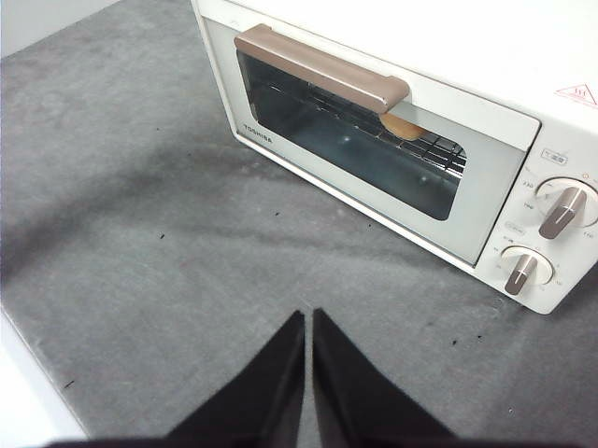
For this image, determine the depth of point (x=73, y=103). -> 60.1 cm
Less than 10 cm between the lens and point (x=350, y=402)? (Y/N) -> Y
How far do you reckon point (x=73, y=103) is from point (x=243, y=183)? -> 30.9 cm
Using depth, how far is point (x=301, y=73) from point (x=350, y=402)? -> 27.0 cm
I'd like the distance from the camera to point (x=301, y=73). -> 30.5 cm
